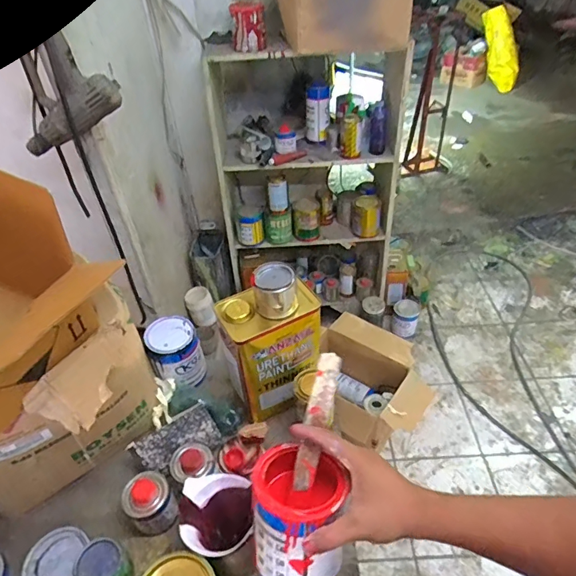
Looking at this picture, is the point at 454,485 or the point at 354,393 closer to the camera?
the point at 454,485

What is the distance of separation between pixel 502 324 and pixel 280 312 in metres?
1.718

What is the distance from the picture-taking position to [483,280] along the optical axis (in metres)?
2.391

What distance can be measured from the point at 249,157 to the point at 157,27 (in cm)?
52.1

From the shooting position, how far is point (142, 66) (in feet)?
4.675

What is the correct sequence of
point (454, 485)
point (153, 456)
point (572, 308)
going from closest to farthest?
point (153, 456) → point (454, 485) → point (572, 308)

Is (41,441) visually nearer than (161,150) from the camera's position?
Yes

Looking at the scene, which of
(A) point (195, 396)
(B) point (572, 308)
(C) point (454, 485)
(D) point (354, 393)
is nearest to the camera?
(A) point (195, 396)

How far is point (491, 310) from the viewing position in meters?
2.179

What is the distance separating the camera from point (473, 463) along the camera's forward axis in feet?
5.096

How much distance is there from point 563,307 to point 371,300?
101.2cm

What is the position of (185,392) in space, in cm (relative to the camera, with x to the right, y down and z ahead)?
(-20.6, 21.0, 89.8)

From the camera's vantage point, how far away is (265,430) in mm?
838

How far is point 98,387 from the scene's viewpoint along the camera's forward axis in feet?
2.205

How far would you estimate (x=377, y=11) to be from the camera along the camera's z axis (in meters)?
1.300

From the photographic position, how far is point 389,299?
2004 mm

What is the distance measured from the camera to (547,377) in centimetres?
183.4

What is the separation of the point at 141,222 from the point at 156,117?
0.469 meters

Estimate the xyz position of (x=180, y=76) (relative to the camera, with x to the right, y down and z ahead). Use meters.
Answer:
(-0.397, -0.782, 1.650)

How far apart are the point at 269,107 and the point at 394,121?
0.526 metres

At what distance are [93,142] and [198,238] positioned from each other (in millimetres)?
847

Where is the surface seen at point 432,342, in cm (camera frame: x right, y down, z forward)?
(64.9, 24.4, 201.0)
